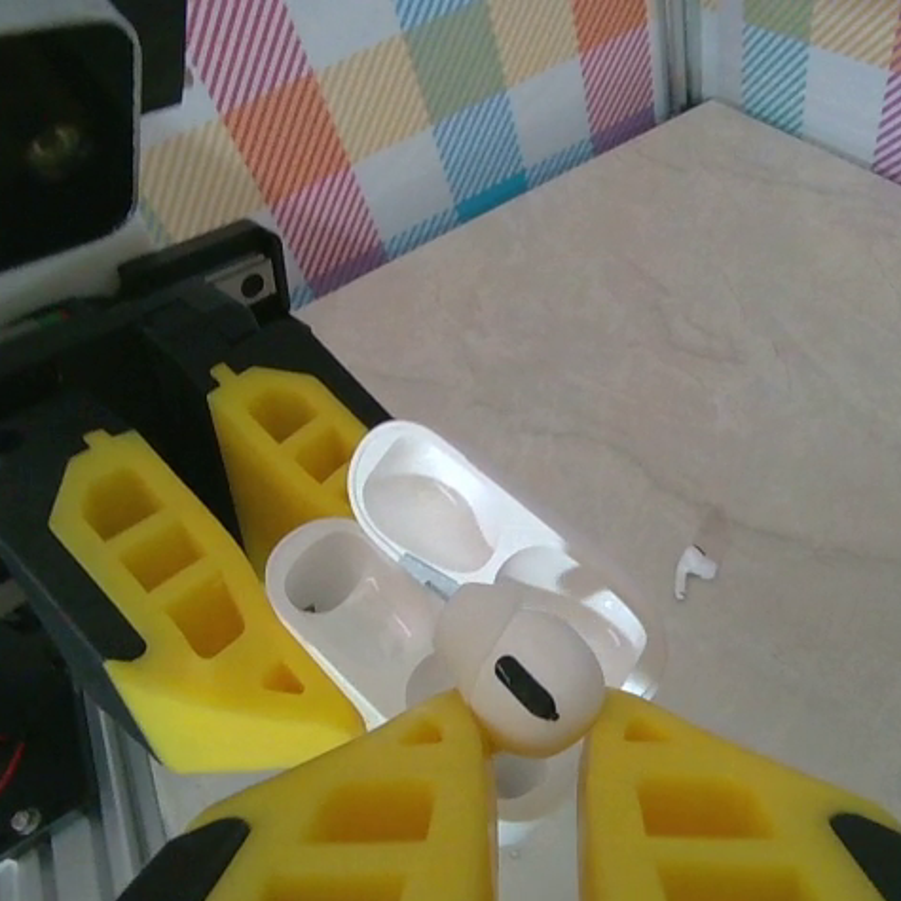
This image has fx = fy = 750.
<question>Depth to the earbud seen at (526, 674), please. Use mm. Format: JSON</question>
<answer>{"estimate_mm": 81}</answer>
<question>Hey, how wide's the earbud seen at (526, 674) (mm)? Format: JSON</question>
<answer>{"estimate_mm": 15}</answer>
